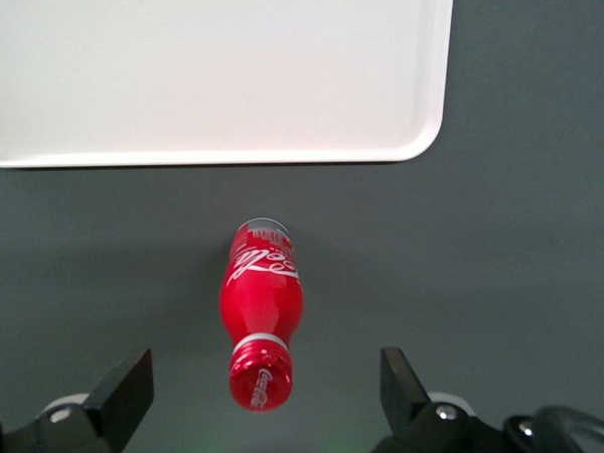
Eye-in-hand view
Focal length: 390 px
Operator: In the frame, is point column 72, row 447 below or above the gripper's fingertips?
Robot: below
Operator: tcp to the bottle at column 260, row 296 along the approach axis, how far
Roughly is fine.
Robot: about 6cm
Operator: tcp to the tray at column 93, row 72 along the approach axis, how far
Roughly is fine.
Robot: about 16cm
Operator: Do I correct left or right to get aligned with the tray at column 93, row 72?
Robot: left
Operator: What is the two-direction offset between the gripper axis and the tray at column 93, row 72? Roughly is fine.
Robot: left: 14cm / up: 15cm
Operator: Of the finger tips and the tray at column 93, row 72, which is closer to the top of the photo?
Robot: the tray at column 93, row 72
